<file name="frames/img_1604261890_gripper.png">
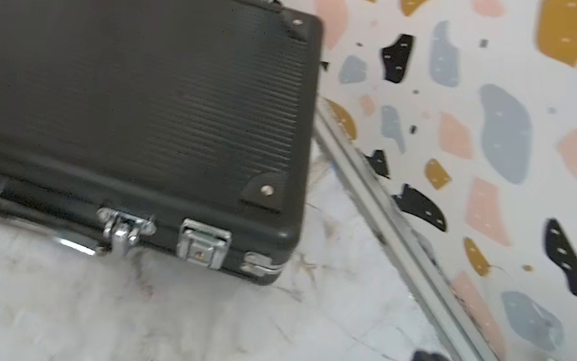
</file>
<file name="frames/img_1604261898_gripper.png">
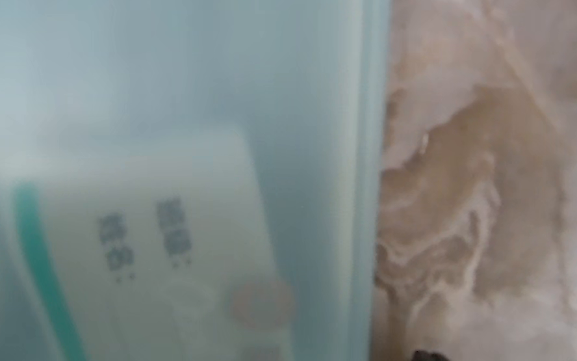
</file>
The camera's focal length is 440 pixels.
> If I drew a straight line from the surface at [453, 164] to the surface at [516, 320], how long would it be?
4.0 cm
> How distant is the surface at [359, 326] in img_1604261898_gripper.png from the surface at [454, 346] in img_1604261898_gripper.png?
2.3 cm
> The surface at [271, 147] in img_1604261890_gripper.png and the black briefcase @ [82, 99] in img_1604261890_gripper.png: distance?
11.9 cm
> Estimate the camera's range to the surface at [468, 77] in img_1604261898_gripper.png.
9.0 cm
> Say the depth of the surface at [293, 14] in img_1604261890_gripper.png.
34.8 cm
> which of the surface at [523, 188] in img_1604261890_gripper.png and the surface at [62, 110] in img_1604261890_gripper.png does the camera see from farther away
the surface at [523, 188] in img_1604261890_gripper.png
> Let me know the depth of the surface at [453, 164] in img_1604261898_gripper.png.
9.6 cm
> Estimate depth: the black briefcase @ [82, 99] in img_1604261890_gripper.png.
24.6 cm
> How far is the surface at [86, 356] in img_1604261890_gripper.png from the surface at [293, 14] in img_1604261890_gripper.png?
26.9 cm
